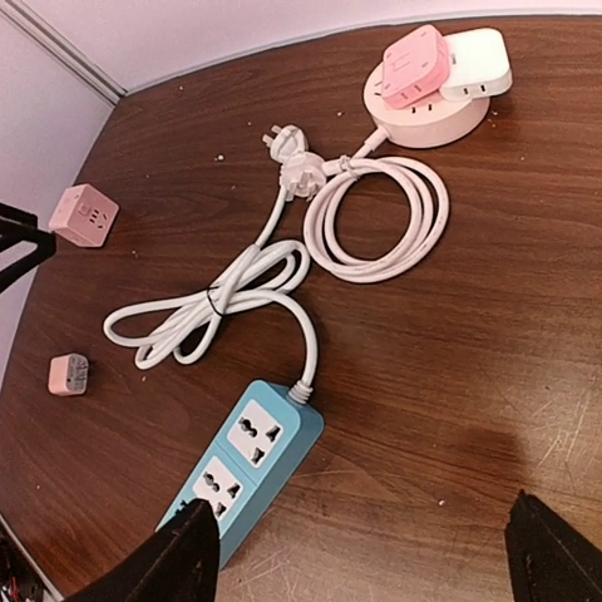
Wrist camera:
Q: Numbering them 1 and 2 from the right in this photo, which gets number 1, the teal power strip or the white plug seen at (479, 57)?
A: the white plug
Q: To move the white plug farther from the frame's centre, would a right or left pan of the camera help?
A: left
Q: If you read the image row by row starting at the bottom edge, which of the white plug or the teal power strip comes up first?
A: the teal power strip
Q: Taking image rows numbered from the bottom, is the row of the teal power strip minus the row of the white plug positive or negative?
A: negative
